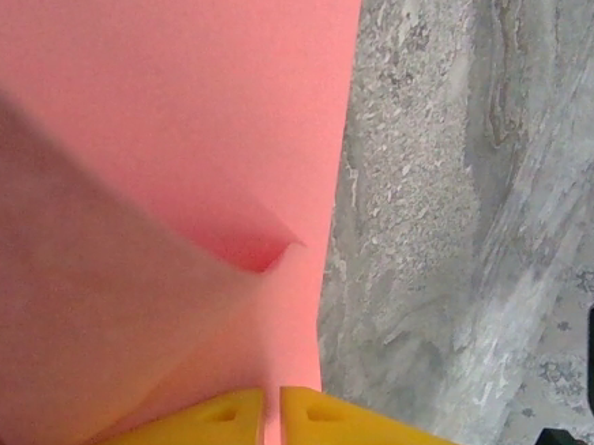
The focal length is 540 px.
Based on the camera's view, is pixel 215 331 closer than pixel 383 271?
Yes

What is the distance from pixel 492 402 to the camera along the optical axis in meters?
0.426

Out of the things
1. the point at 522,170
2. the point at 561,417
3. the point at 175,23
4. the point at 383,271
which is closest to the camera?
the point at 175,23

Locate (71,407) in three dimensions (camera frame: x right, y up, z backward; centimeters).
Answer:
(-2.9, -2.3, -6.6)

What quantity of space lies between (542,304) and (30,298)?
1.592 ft

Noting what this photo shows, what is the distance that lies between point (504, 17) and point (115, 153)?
12.1cm

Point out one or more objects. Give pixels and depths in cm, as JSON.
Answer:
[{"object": "paper", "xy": [91, 93], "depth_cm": 5.4}]

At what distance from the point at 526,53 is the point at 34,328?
0.541ft

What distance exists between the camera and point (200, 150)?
0.069 metres

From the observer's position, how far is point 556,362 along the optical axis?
0.634 meters

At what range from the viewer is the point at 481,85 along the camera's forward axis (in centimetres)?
14.6

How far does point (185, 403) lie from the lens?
0.264 ft

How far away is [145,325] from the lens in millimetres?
70

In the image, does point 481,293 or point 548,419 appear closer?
point 481,293

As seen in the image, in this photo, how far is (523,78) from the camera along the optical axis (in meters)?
0.178

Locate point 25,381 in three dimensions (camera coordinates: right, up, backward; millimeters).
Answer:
(-32, -19, -60)

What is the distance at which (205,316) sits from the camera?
7.8 centimetres
